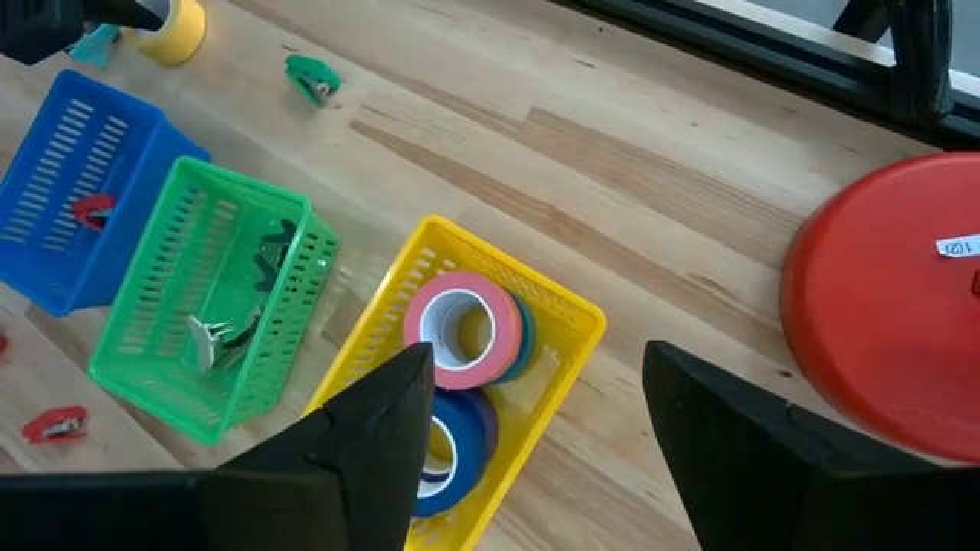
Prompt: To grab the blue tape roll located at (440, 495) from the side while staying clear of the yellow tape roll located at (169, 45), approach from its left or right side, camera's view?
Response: Right

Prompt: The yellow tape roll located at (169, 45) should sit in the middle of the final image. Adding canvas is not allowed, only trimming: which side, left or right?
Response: Right

